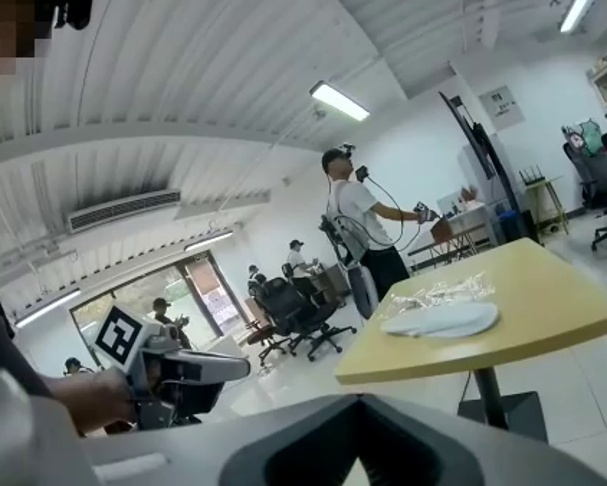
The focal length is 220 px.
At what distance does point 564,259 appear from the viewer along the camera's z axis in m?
1.136

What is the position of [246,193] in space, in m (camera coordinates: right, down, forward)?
(-1.217, -1.059, 4.813)

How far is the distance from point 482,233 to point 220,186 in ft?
14.579

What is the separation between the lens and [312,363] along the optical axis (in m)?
2.335

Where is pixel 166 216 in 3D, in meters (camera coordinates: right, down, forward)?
(-1.990, -0.430, 3.110)

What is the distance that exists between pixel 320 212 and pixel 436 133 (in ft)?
8.656

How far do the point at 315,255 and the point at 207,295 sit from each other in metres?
2.861

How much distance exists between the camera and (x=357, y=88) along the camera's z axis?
271.9cm

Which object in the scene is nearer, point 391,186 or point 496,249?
point 496,249

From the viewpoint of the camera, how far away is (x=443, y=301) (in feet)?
1.611

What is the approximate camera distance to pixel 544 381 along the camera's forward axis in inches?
19.06

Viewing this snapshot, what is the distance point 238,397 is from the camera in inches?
95.34

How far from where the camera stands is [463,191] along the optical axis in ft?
6.829

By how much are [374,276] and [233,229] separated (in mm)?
5161

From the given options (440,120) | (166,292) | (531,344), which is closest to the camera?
(531,344)

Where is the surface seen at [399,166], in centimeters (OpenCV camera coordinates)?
(154.9, -136.6, 343.9)

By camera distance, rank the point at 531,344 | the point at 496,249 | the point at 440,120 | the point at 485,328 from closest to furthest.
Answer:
1. the point at 531,344
2. the point at 485,328
3. the point at 496,249
4. the point at 440,120

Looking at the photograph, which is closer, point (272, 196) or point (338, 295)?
point (338, 295)

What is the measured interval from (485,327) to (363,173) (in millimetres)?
1451

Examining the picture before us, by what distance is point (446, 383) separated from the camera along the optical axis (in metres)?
0.938

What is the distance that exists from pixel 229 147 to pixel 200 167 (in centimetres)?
49.9

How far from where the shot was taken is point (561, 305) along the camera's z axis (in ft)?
0.641

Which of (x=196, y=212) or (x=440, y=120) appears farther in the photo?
(x=196, y=212)
